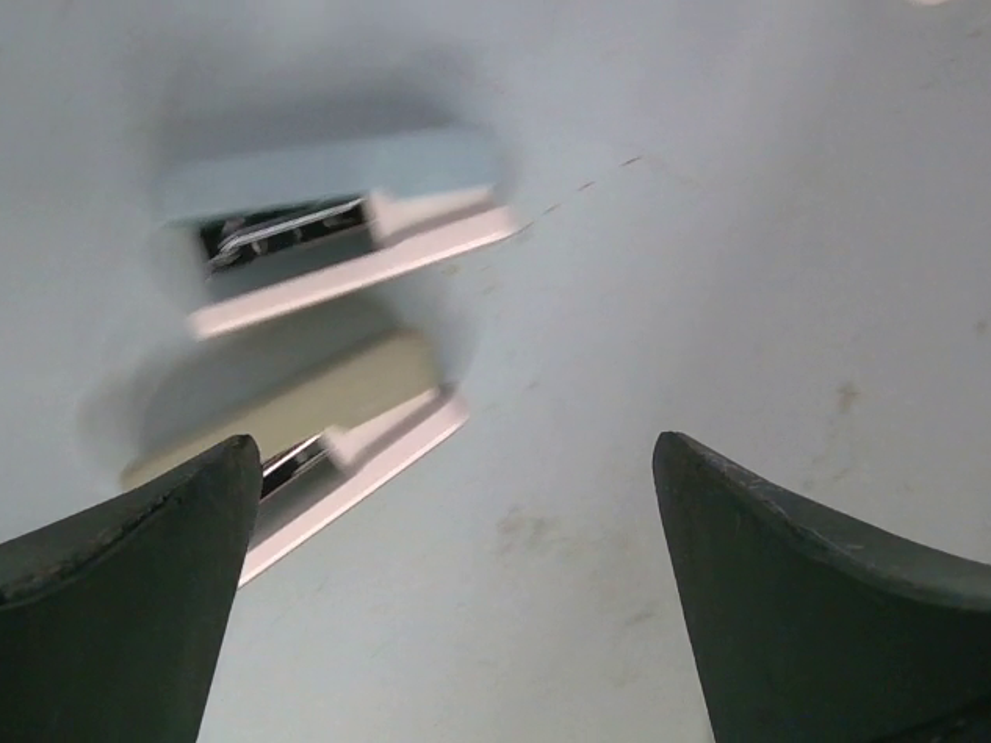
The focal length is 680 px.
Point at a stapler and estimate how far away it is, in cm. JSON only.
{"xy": [343, 429], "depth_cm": 20.8}
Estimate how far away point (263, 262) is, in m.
0.20
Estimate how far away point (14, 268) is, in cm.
20.6
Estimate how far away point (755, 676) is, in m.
0.10
